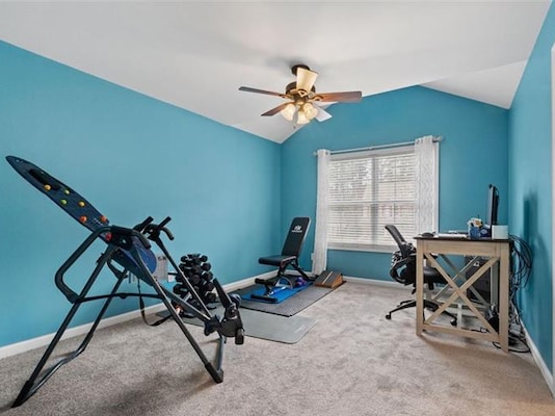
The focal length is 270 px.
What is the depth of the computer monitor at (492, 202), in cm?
230.9
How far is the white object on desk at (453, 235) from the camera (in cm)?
245.2
